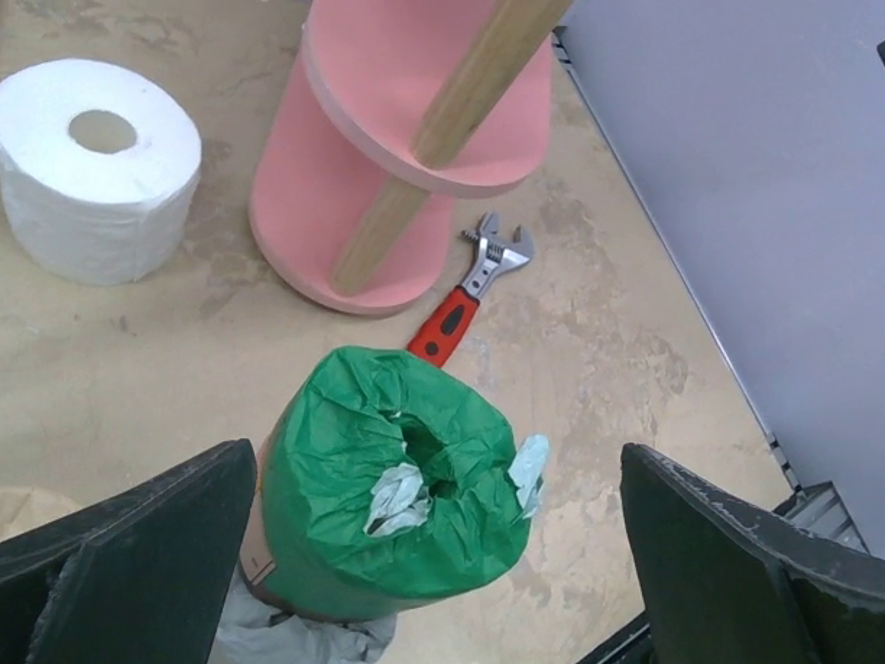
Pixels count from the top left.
If the photo were rotated 90 degrees counterclockwise, would the white roll at pixel (94, 136) appear above or below the green roll at pixel (379, 413)? below
Shifting the gripper to the camera's left: is that moving closer to the white roll at pixel (94, 136)? yes
With y growing downward, would a filter keeping objects whose y is smaller than the y of the white roll at pixel (94, 136) keep the green roll at pixel (379, 413)? no
Which is safer from a crop that removes the top part of the photo, the green roll at pixel (379, 413) or the white roll at pixel (94, 136)? the green roll
